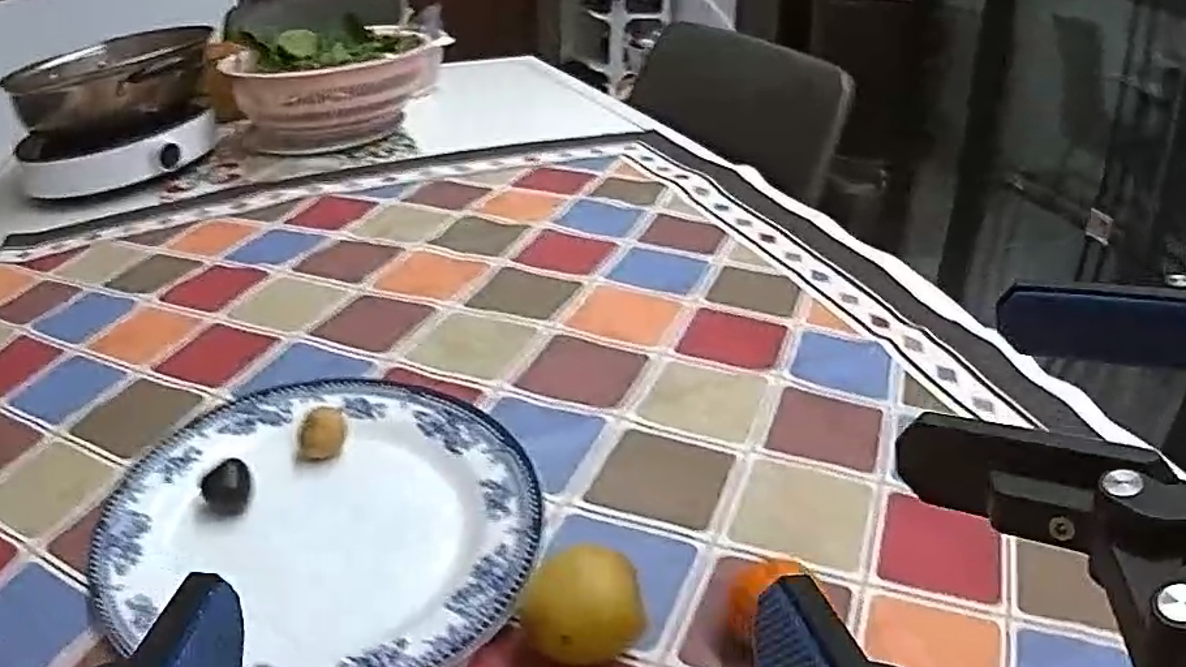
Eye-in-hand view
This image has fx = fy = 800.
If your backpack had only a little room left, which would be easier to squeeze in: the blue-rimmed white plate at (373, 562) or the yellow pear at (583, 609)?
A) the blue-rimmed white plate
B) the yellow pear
B
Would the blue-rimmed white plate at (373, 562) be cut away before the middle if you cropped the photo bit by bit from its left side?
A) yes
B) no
A
